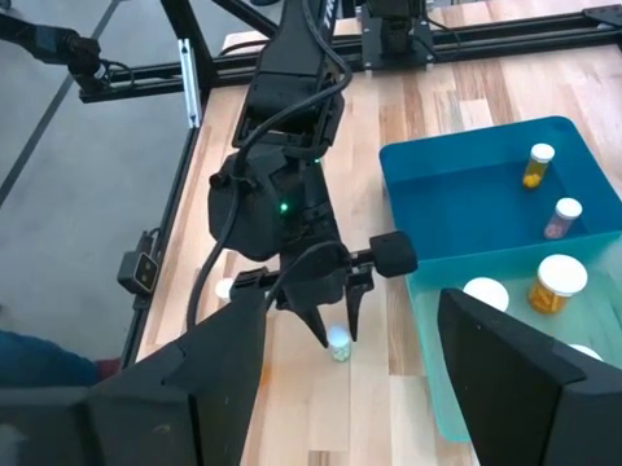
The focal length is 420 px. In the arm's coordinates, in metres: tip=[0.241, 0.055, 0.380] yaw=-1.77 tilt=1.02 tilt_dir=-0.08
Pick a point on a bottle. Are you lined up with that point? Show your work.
Bottle: at (337, 343)
Spot straight below the gripper: below the image
Gap right in the image ≈ -0.047 m
Gap up in the image ≈ 0.129 m
Image right, in the arm's axes = (cos(yaw), sin(yaw)) = (cos(-1.77), sin(-1.77)) = (-0.198, -0.980)
Image up, in the arm's axes = (-sin(yaw), cos(yaw)) = (0.980, -0.198)
Move = gap right * image right + gap up * image up = -0.047 * (-0.198, -0.980) + 0.129 * (0.980, -0.198) = (0.136, 0.021) m
New position = tip + move = (0.241, 0.055) + (0.136, 0.021) = (0.377, 0.076) m
Length of the move = sqrt(0.136^2 + 0.021^2) = 0.138 m
Lined up (within 0.02 m)? 0.138 >= 0.02, so no
